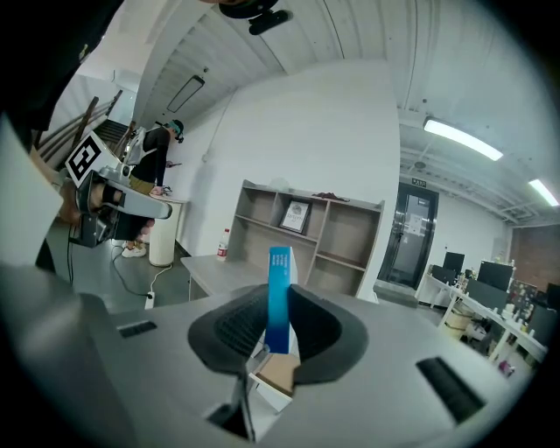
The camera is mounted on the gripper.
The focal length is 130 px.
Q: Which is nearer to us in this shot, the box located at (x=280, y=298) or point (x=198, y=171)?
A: Looks like the box located at (x=280, y=298).
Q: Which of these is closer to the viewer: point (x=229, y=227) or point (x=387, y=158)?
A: The closer one is point (x=387, y=158).
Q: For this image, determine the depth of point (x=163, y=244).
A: I'd say 1.105 metres.
